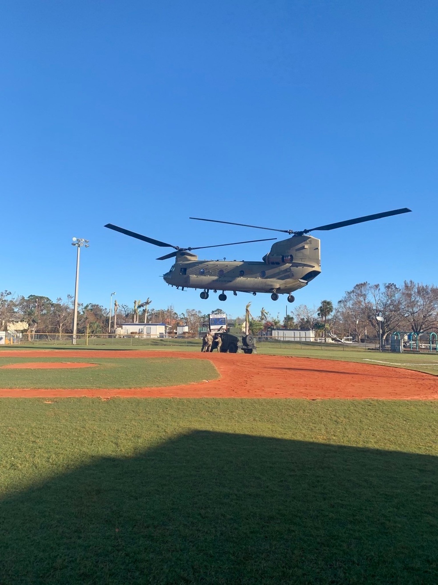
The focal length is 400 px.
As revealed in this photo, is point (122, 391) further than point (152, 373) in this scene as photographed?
No

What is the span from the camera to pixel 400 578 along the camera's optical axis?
118 inches

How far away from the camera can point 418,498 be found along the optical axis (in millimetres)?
4500

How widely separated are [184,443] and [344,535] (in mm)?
3452

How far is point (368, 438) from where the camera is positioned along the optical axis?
7.26 meters

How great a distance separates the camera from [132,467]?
5.35m

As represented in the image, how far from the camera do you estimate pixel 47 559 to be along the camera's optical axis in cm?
316

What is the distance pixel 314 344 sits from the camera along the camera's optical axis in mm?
61500

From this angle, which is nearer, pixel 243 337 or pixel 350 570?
pixel 350 570

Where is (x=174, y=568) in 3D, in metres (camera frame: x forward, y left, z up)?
(3.04, 0.33, -2.08)

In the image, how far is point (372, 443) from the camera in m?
6.89

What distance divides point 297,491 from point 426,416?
635 centimetres

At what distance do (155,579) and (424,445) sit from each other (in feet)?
18.4

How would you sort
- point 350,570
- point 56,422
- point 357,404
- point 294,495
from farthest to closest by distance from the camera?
point 357,404 > point 56,422 > point 294,495 > point 350,570

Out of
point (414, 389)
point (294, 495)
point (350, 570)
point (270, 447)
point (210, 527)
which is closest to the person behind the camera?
point (350, 570)

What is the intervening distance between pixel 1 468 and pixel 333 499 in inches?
162

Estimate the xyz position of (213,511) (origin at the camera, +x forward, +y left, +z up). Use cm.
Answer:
(403, 5, -218)

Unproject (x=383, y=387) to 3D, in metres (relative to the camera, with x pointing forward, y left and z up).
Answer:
(15.05, -6.16, -3.53)

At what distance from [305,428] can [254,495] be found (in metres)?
3.79

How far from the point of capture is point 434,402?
457 inches

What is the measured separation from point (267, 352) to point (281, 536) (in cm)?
3592

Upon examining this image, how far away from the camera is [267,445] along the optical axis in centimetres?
662

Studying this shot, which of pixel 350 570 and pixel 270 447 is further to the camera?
pixel 270 447
